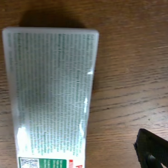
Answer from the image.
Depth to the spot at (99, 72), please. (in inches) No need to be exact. It's roughly 5 inches from the lens.
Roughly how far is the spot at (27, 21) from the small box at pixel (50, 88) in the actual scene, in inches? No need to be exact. It's about 2 inches.
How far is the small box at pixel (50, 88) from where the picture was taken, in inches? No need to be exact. 3 inches.
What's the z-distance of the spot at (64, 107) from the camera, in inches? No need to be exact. It's roughly 4 inches from the lens.
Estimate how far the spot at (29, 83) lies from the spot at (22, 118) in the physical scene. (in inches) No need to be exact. Roughly 1 inch in a straight line.
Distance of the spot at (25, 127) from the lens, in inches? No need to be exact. About 4 inches.
